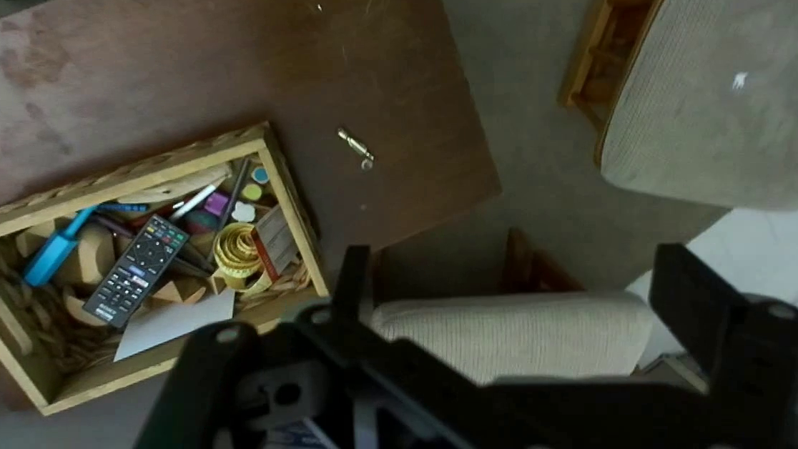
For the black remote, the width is 51 mm.
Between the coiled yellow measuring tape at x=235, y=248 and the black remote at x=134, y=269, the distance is 113 mm.
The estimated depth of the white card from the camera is 595 mm.
